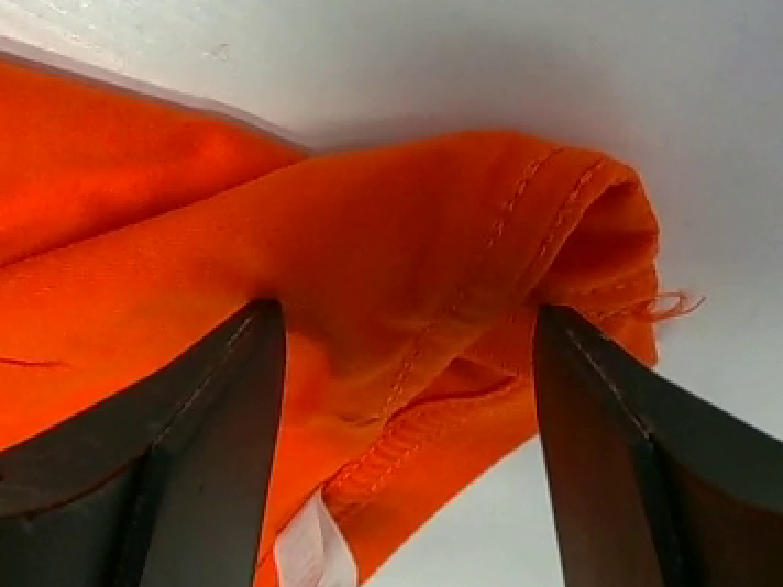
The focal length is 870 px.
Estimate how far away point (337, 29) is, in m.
0.136
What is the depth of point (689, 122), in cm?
14.5
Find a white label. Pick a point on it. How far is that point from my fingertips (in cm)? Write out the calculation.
Where the fingertips would meet: at (406, 318), depth ≈ 14.9 cm
White label: at (309, 585), depth ≈ 20.3 cm
Ahead = object depth - fingertip depth = 20.3 - 14.9 = 5.4 cm
Right of the fingertips ≈ -2.3 cm
Down from the fingertips ≈ 7.1 cm
Distance = √(ahead² + right² + down²) = √(5.4² + (-2.3)² + 7.1²) = 9.2 cm
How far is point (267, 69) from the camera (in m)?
0.140
